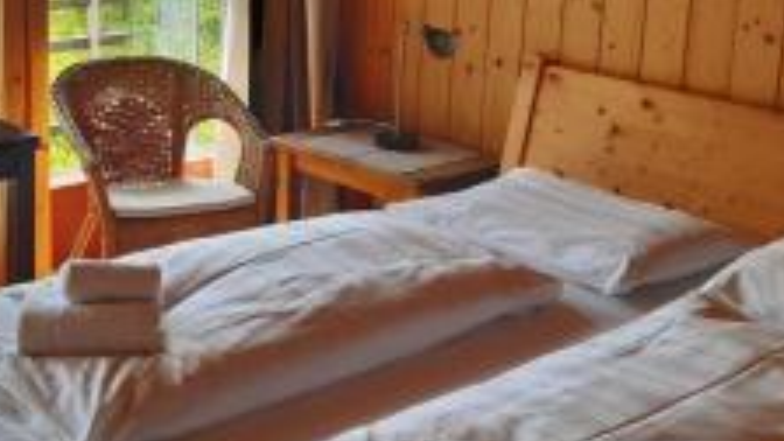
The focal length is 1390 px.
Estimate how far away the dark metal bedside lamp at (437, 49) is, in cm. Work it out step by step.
Edge pixels: (431, 23), (404, 154)
Actual span: about 39.9 cm
Span in the image = sqrt((431 - 404)^2 + (154 - 23)^2) = 134 px
Depth = focal length * actual span / span in the image = 1390 * 39.9 / 134 = 413.9 cm
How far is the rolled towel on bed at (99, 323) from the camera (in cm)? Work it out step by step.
Edge pixels: (17, 329), (162, 328)
Actual span: about 24.8 cm
Span in the image = sqrt((162 - 17)^2 + (329 - 328)^2) = 145 px
Depth = focal length * actual span / span in the image = 1390 * 24.8 / 145 = 237.7 cm
